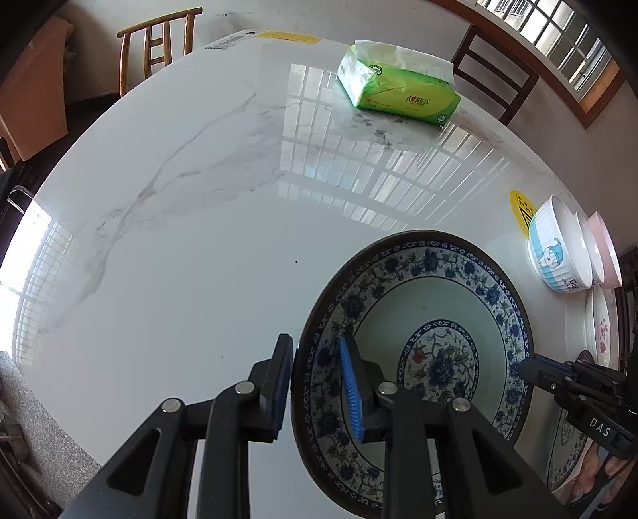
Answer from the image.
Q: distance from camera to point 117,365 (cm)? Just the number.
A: 11.1
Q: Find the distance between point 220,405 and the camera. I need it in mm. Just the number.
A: 67
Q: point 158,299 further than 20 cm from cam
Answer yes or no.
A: No
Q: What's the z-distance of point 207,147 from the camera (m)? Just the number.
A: 0.177
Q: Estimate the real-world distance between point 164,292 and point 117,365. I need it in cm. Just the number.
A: 6.2
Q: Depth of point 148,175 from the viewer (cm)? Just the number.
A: 15.9
